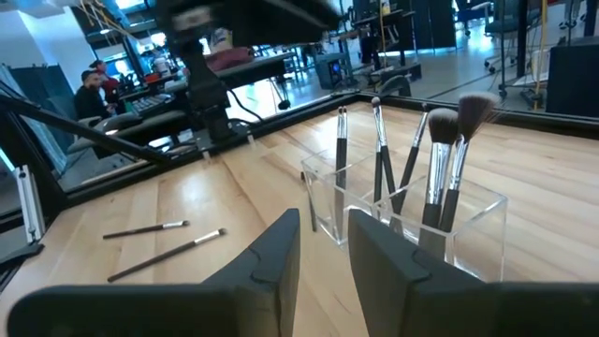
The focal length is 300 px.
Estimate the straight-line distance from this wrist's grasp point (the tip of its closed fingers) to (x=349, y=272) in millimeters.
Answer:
183

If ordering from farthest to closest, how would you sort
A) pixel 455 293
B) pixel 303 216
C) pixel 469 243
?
pixel 303 216 → pixel 469 243 → pixel 455 293

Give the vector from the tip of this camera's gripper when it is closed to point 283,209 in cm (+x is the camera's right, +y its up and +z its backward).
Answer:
(-2.8, -3.2, -29.2)

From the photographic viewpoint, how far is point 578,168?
1.058 ft

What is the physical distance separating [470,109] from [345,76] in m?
4.263

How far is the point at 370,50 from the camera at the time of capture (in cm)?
430.7

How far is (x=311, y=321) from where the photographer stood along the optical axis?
23.6 cm

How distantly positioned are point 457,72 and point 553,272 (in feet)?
13.770

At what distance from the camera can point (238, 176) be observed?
0.540 metres

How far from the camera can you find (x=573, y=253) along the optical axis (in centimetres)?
23.3

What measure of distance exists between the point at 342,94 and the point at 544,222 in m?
0.620

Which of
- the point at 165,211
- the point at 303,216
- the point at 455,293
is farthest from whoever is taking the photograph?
the point at 165,211

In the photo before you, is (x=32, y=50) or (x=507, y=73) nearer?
(x=507, y=73)

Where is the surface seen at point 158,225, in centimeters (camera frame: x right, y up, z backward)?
(-20.4, -8.1, -44.8)

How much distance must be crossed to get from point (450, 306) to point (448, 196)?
0.611 ft

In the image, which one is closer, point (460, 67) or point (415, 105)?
point (415, 105)

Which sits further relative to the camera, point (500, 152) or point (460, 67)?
point (460, 67)

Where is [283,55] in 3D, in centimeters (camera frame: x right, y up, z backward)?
(-4.8, 41.0, -108.1)

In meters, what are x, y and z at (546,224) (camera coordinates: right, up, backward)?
(0.220, -0.047, -0.265)

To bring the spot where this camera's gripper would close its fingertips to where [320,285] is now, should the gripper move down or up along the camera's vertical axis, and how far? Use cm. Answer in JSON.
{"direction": "down", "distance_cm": 8.2}

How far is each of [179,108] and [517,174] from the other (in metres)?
0.955

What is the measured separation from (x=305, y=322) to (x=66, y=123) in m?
0.601

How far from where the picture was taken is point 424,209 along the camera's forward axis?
0.743 ft

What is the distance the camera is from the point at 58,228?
52.9 centimetres

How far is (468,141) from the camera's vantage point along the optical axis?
0.699ft

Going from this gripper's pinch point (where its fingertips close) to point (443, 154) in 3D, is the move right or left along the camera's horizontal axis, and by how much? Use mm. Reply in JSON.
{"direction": "right", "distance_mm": 96}

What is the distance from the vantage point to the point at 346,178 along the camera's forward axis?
30.2cm
